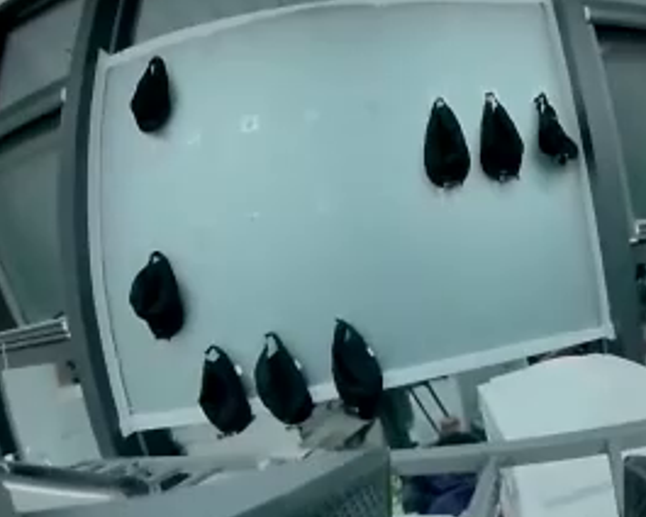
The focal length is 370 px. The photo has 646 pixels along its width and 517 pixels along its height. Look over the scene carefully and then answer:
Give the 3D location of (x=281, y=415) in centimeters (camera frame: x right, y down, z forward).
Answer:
(-13.8, 43.9, 106.8)

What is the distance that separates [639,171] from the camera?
2.878 ft

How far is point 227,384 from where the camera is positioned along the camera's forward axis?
3.671ft

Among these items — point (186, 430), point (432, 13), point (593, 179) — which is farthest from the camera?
point (186, 430)

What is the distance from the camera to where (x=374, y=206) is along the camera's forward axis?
42.48 inches

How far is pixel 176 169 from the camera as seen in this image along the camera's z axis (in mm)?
1244

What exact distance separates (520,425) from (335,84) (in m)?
1.06

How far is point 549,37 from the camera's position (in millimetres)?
951

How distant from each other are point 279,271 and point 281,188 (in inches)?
9.45

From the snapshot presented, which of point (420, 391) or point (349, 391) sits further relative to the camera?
point (420, 391)

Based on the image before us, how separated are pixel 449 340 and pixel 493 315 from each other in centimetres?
14.9

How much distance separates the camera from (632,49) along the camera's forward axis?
0.86m

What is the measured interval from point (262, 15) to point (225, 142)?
0.45m

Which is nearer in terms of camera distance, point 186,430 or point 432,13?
point 432,13

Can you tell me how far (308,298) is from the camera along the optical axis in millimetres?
1117

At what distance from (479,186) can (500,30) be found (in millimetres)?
552

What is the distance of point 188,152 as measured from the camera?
4.055 feet

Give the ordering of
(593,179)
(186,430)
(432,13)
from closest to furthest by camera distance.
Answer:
(593,179) < (432,13) < (186,430)

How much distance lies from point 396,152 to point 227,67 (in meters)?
0.64

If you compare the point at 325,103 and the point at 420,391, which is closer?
the point at 325,103

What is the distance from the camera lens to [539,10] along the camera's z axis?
971mm

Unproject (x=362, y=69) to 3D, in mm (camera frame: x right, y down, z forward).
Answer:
(86, -581, 1107)

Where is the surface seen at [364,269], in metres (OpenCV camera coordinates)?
(0.115, 0.031, 1.080)
